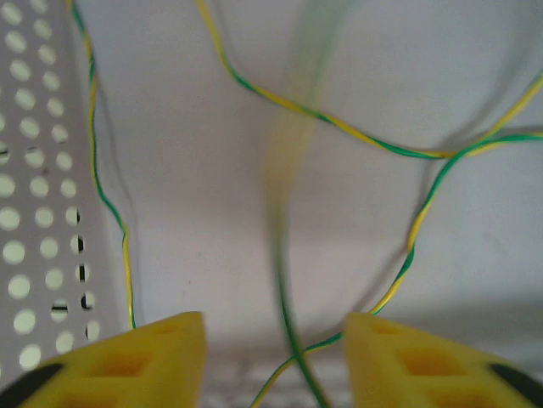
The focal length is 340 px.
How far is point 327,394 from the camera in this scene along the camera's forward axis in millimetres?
152

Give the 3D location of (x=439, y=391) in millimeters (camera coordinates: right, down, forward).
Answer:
(30, 32, 58)

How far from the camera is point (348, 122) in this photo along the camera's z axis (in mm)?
150

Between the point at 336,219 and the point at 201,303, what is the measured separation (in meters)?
0.081

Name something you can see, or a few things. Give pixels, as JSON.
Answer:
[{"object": "smeared wire", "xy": [284, 170]}, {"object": "cables", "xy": [339, 123]}]

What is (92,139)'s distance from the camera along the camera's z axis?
19.0 cm

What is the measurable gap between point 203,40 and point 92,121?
0.260 feet

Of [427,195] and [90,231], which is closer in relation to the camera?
[427,195]

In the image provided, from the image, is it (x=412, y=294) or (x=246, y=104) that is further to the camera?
(x=246, y=104)

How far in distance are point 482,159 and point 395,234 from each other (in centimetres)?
4.5

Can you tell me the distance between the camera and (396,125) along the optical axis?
144 millimetres

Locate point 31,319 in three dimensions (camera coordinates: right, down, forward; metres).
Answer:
(-0.104, 0.049, 0.145)

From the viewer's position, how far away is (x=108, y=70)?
18.9 centimetres

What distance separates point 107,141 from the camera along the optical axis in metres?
0.189

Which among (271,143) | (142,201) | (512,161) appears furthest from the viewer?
(142,201)

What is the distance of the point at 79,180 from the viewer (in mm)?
184

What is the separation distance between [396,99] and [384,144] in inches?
0.78

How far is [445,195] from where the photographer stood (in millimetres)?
138
